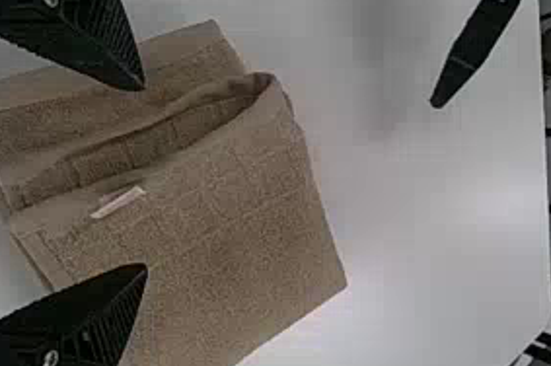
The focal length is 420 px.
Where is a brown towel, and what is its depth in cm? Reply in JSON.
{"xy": [172, 189], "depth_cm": 25.5}
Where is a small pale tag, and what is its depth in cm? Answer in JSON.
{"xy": [129, 197], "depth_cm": 24.2}
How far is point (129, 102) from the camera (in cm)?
24.6
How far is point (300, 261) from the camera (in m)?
0.301
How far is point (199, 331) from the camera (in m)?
0.271
